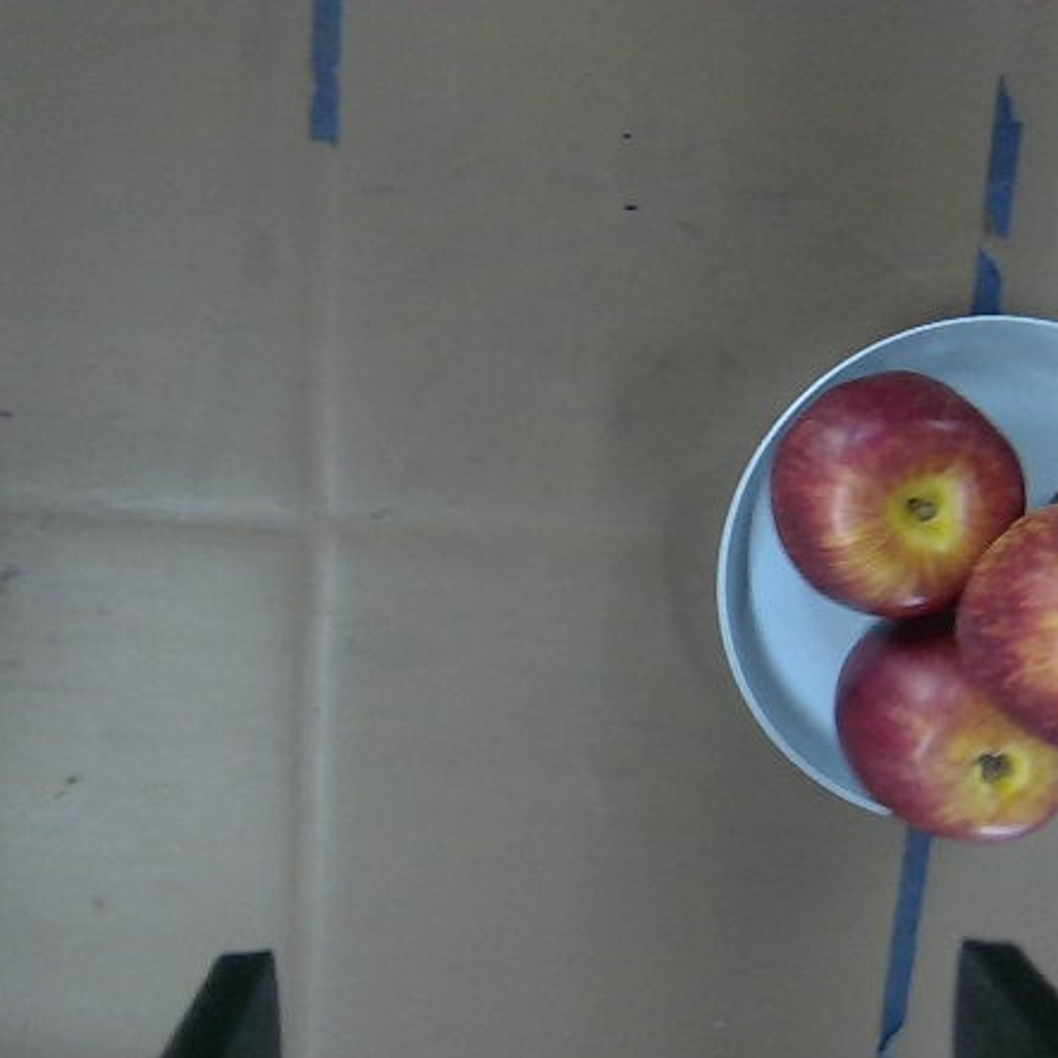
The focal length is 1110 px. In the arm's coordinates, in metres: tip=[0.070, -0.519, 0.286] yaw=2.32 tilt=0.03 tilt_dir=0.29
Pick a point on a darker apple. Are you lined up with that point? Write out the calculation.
Darker apple: pixel (930, 741)
Going straight down, the gripper lands at: (574, 641)
Offset right in the image ≈ 0.111 m
Offset up in the image ≈ -0.023 m
Image right, in the arm's axes = (cos(yaw), sin(yaw)) = (cos(2.32), sin(2.32)) = (-0.681, 0.732)
Image up, in the arm's axes = (-sin(yaw), cos(yaw)) = (-0.732, -0.681)
Move = offset right × image right + offset up × image up = 0.111 × (-0.681, 0.732) + (-0.023) × (-0.732, -0.681) = (-0.059, 0.097) m
New position = tip + move = (0.070, -0.519) + (-0.059, 0.097) = (0.011, -0.422) m
Distance to move = √((-0.059)² + 0.097²) = 0.114 m
Lined up (within 0.02 m)? 0.114 ≥ 0.02, so no
